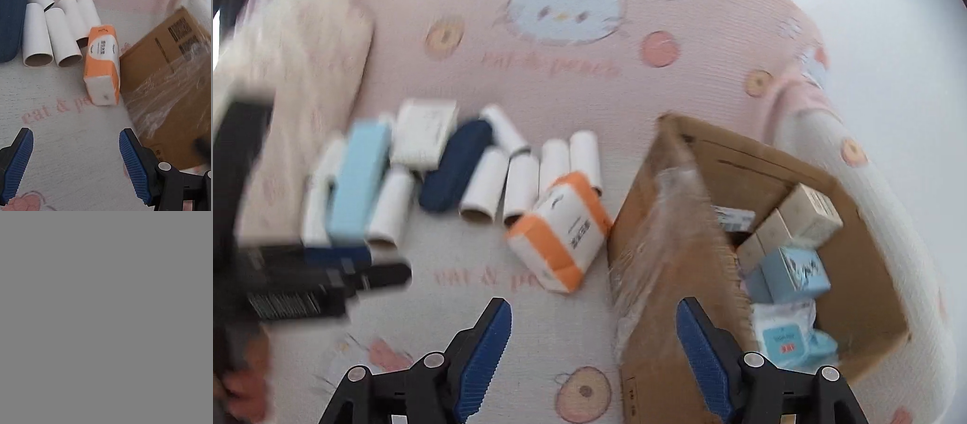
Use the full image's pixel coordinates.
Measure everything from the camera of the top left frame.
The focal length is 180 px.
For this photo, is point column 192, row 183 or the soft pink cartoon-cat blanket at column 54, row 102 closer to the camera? Point column 192, row 183.
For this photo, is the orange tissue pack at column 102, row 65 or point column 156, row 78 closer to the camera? The orange tissue pack at column 102, row 65.
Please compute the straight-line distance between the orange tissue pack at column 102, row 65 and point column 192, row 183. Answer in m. Approximately 0.189m.
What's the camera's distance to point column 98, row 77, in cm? Approximately 22.7cm.
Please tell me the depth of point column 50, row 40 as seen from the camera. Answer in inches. Approximately 10.0in.
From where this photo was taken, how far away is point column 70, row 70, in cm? Approximately 28.8cm.
